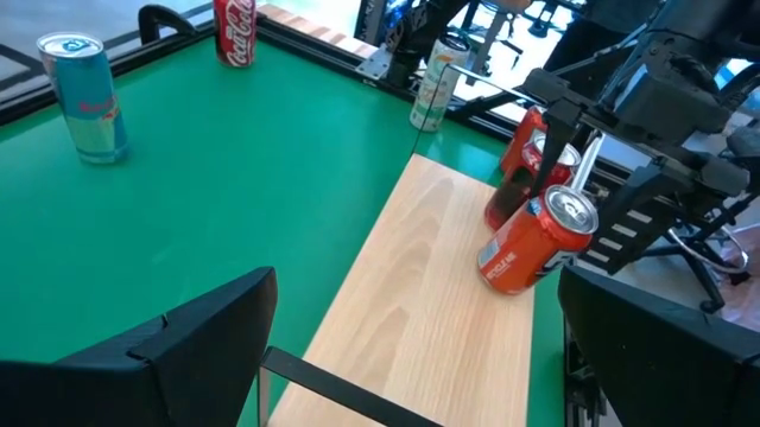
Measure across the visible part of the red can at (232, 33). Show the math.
True size ≈ 6.8 cm
Edge pixels: (215, 33), (254, 33)
Size in pixels = 254 − 215 = 39 px
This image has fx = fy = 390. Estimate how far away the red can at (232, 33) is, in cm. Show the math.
Depth = focal length × true size / size in pixels = 390 × 6.8 / 39 = 68.0 cm
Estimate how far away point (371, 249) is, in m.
0.408
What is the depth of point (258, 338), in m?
0.094
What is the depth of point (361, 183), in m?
0.554
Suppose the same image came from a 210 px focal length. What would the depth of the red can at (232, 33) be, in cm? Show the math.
Depth = focal length × true size / size in pixels = 210 × 6.8 / 39 = 36.6 cm
